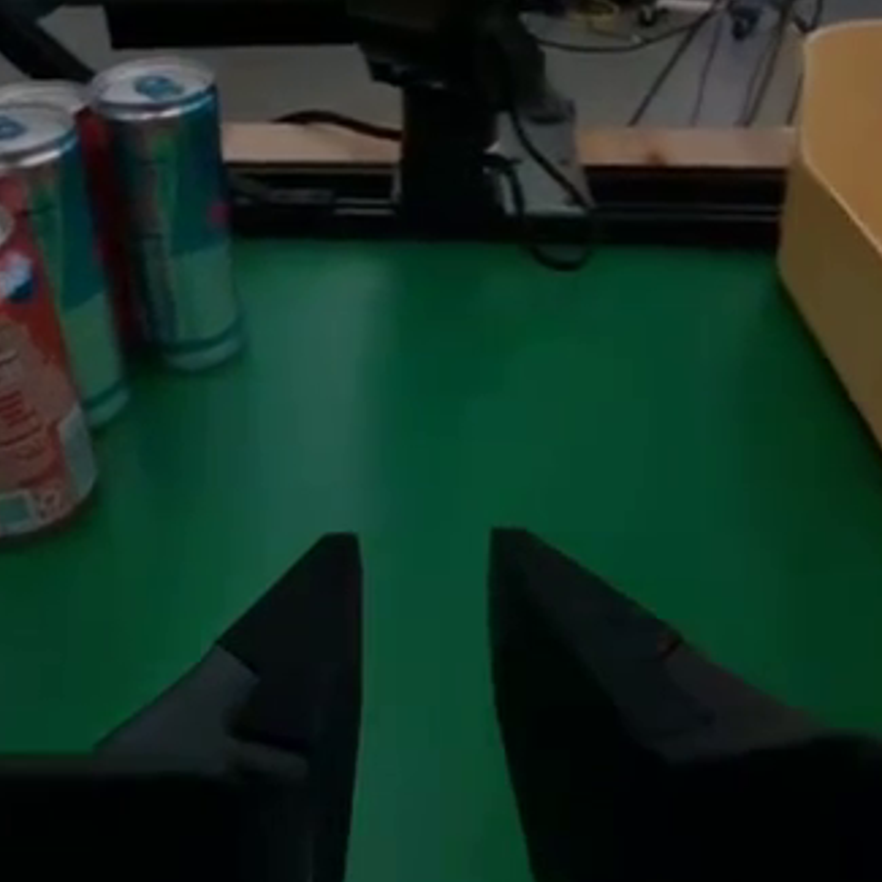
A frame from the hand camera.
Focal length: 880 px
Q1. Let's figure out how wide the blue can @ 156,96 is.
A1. roughly 44 mm

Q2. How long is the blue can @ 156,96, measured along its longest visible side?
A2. roughly 139 mm

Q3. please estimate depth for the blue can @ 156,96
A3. roughly 359 mm

